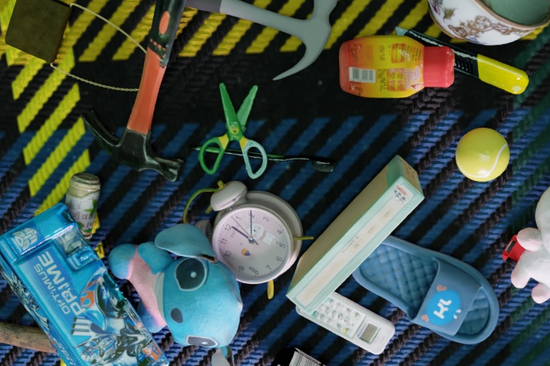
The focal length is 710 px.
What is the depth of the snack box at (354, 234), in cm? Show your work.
Edge pixels: (416, 171), (291, 300)
Actual size parallel to the image plane ≈ 21.7 cm
Size in the image = sqrt((416 - 291)^2 + (300 - 171)^2) = 180 px
Distance = focal length * actual size / size in the image = 710 * 21.7 / 180 = 85.6 cm
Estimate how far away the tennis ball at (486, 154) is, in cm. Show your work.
Edge pixels: (455, 155), (510, 155)
Actual size parallel to the image plane ≈ 6.8 cm
Size in the image = 510 - 455 = 55 px
Distance = focal length * actual size / size in the image = 710 * 6.8 / 55 = 87.8 cm
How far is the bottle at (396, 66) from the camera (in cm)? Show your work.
Edge pixels: (339, 66), (453, 66)
Actual size parallel to the image plane ≈ 13.6 cm
Size in the image = 453 - 339 = 114 px
Distance = focal length * actual size / size in the image = 710 * 13.6 / 114 = 84.7 cm
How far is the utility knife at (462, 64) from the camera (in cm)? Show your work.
Edge pixels: (395, 32), (527, 86)
Actual size parallel to the image plane ≈ 17.2 cm
Size in the image = sqrt((527 - 395)^2 + (86 - 32)^2) = 143 px
Distance = focal length * actual size / size in the image = 710 * 17.2 / 143 = 85.4 cm
